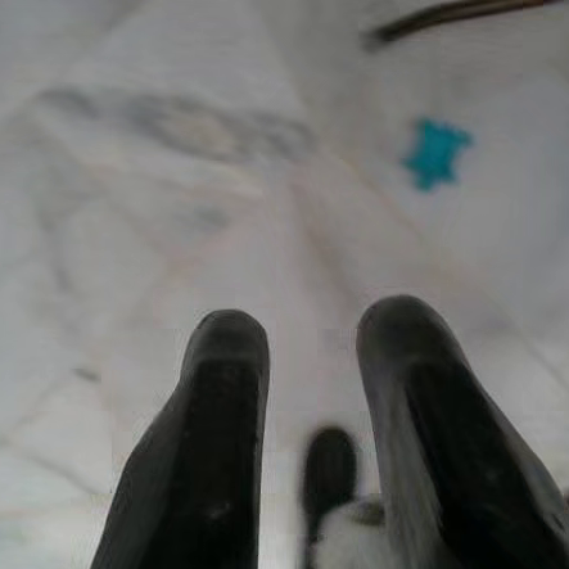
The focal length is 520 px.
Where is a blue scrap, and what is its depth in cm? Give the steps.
Position in the image: (437, 153)
Edges: (411, 146), (456, 166)
Size in pixels = √((456 - 411)² + (166 - 146)²) = 49 px
Real size ≈ 6.5 cm
Depth = focal length · real size / size in pixels = 520 · 6.5 / 49 = 69.0 cm
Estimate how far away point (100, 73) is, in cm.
77.7
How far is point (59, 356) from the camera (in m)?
0.67
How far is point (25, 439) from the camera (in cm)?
66.2
